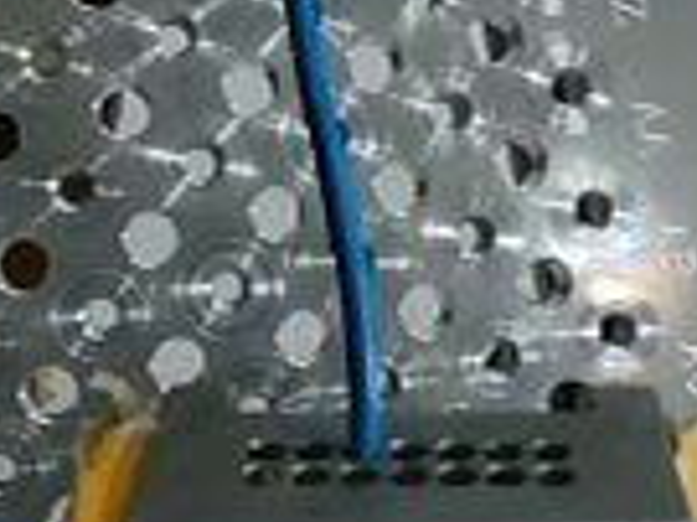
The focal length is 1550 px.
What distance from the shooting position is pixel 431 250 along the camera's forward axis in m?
0.245

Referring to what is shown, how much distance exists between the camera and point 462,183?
0.806 ft

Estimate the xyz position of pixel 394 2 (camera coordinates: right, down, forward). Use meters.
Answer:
(0.007, -0.041, 0.244)

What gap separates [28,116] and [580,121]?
0.284 ft

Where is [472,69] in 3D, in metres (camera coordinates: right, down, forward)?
(0.020, -0.030, 0.246)

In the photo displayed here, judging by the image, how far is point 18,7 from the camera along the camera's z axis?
0.772 ft

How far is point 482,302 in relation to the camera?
24.6cm

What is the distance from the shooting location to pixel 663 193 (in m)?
0.251

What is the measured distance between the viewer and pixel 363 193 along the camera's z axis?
24.3 centimetres

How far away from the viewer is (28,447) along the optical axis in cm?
23.6

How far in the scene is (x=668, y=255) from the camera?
0.251 m

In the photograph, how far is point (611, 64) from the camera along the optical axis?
249mm

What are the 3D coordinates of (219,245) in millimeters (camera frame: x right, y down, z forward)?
(-20, -2, 240)
